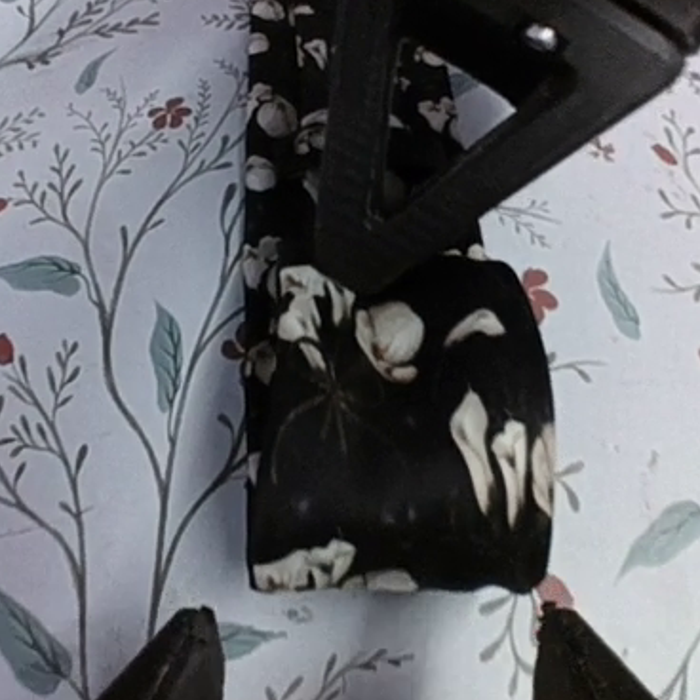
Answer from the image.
Relative to the jaws, the side-to-side position of the black floral cloth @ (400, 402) is 0.4 centimeters right.
Seen from the hand camera, aiming at the black floral cloth calls for a shift up.
